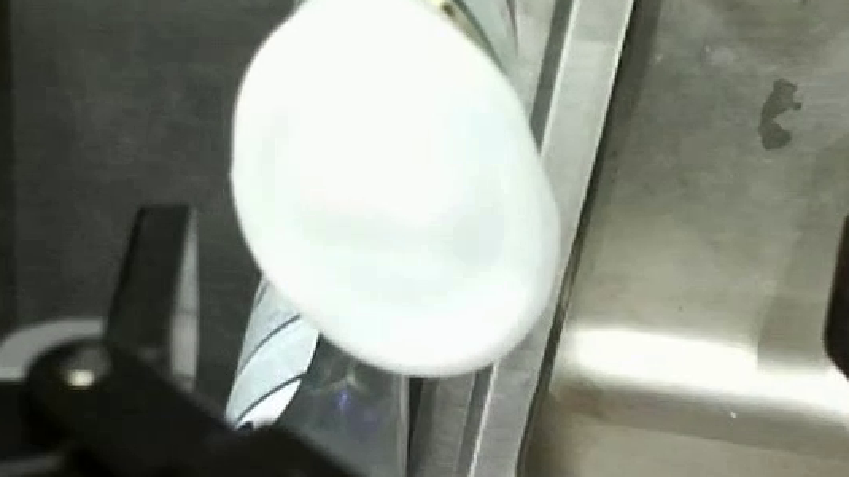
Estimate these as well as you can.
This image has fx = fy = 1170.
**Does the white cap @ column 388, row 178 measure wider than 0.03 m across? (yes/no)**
yes

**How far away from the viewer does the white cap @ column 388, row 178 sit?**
0.184 m

